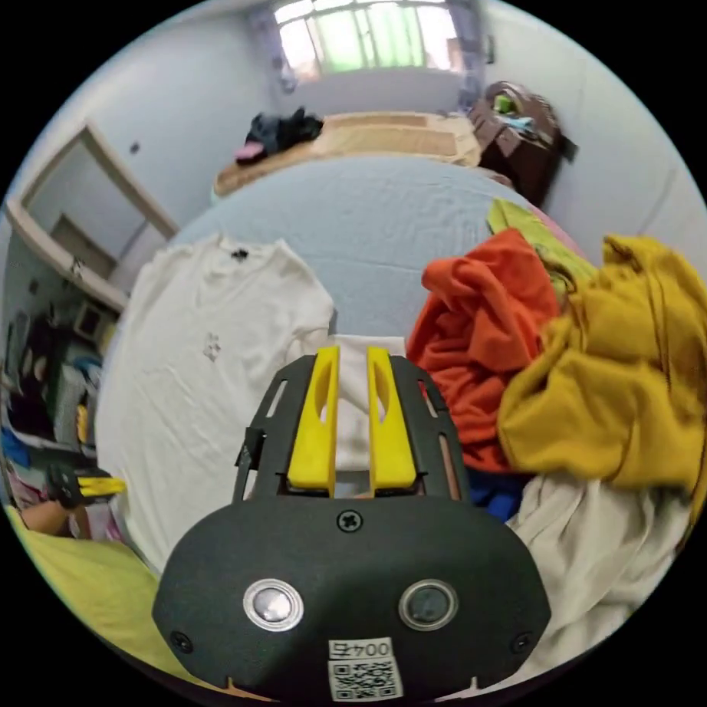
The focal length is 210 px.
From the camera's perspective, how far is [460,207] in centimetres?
34.9

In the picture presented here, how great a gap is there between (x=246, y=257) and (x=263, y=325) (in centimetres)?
18.5

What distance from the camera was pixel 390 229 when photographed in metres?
0.35

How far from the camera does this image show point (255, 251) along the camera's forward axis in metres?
0.38

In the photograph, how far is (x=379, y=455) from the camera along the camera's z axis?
0.07m

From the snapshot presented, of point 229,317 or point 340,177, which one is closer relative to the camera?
point 229,317

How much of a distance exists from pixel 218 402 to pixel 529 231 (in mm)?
578

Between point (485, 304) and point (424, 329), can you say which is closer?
point (485, 304)

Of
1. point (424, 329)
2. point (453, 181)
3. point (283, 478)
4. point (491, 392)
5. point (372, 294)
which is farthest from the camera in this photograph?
point (453, 181)

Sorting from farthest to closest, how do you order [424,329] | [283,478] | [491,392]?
[424,329] > [491,392] > [283,478]

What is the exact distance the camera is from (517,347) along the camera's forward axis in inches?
5.85

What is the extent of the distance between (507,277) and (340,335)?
0.707 feet

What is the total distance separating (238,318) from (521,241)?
42.1 centimetres

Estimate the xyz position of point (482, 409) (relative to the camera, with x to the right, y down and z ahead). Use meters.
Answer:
(0.115, 0.049, 0.165)

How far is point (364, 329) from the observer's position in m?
0.29

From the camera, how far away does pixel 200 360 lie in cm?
31.7

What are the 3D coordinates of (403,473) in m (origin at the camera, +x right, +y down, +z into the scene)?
(0.016, 0.038, 0.060)

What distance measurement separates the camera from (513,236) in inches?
7.17

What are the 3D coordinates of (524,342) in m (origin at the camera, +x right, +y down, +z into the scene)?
(0.148, -0.011, 0.149)

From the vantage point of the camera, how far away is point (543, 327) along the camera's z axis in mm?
154

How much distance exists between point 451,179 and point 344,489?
0.66 metres

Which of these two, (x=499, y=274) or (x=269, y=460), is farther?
(x=499, y=274)

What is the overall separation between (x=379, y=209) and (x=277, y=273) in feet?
0.79
